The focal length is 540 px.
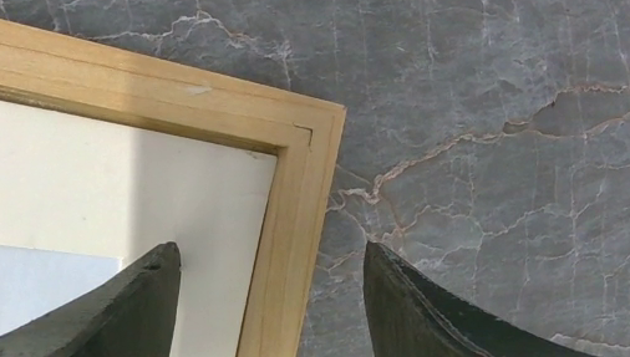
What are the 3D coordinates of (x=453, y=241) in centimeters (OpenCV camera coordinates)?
(4.8, 2.2, 19.0)

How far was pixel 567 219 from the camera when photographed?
20.8 centimetres

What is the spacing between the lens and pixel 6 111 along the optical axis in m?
0.130

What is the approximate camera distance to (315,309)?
17.3 cm

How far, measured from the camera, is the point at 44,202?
0.136 m

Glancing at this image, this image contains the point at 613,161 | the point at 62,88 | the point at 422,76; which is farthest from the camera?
the point at 613,161

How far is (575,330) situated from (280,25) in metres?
0.162

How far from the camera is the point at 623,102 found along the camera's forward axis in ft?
0.701

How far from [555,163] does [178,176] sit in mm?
138

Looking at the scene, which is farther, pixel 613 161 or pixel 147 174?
pixel 613 161

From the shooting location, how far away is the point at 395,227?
0.181 meters

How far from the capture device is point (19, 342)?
0.077 meters

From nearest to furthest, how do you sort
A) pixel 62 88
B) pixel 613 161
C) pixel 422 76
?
pixel 62 88, pixel 422 76, pixel 613 161

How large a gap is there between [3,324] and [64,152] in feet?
0.161

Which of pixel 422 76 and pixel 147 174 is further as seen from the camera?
pixel 422 76

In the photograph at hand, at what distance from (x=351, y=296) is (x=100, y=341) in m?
0.107

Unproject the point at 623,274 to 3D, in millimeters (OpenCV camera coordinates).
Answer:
(122, 38, 222)

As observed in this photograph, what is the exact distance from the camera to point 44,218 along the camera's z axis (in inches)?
5.37

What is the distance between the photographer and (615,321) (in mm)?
222

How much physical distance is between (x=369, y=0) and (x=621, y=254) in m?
0.143

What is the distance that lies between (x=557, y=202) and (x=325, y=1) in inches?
4.49

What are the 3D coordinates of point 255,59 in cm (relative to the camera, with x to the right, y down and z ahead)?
(-1.8, -3.5, 15.9)
